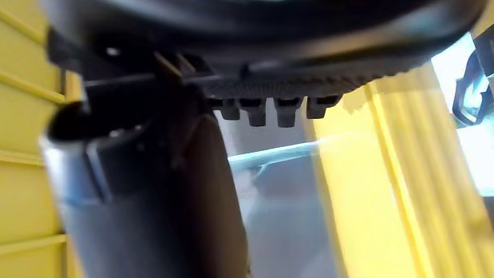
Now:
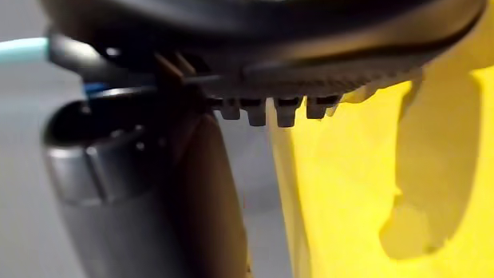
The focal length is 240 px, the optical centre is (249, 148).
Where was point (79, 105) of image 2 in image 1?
on the gripper
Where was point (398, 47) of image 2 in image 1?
on the gripper
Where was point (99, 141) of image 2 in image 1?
on the gripper
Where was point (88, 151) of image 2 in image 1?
on the gripper
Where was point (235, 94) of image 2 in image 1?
on the gripper
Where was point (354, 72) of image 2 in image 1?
on the gripper
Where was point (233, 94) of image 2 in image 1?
on the gripper
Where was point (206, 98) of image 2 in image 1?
on the gripper
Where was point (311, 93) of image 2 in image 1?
on the gripper
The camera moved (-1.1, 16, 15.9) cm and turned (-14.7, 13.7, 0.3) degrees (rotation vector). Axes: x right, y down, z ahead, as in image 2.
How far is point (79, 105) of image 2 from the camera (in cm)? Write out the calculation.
Match in image 1: it moves with the camera, so can't triangulate
Estimated depth ~ 5.3 cm
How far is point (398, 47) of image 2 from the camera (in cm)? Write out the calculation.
Match in image 1: it moves with the camera, so can't triangulate
Estimated depth ~ 5.5 cm
